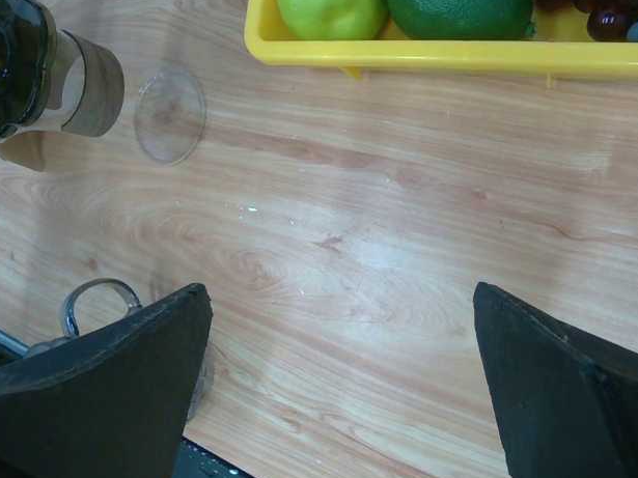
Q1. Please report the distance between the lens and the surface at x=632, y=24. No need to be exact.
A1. 212 mm

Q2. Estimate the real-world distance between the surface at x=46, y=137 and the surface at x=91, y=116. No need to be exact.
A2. 221 mm

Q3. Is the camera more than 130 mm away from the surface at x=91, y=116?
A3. yes

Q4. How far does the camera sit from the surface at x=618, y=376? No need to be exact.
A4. 69 mm

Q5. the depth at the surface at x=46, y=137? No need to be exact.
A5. 483 mm

